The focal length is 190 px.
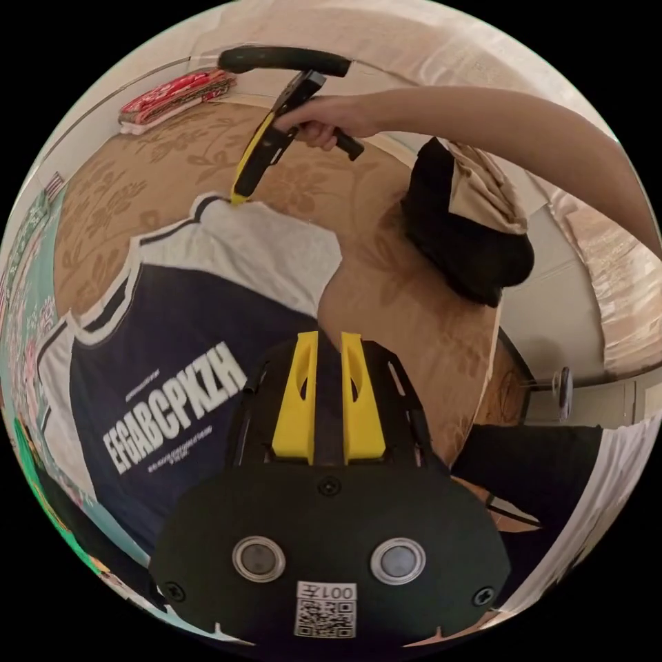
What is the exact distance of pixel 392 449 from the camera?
0.202ft

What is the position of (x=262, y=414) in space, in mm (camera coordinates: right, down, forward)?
(-30, 32, 74)

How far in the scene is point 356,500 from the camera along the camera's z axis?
42 mm

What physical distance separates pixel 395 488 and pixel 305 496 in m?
0.026

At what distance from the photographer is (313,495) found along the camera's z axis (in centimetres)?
4.3

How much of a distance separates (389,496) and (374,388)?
0.048 m

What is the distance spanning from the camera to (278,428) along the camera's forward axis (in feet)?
0.224

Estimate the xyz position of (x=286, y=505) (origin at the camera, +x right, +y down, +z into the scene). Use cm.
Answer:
(-1.3, 4.7, 4.0)

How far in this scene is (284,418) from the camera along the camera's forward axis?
72mm

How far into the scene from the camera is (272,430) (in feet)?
0.222

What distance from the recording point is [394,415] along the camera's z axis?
0.074 m

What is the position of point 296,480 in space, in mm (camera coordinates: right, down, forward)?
(-11, 42, 47)

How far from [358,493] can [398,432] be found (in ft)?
0.099

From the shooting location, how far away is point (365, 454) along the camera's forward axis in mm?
61

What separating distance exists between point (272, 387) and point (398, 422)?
0.058m

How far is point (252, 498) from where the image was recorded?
41 mm

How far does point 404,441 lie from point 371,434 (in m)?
0.013
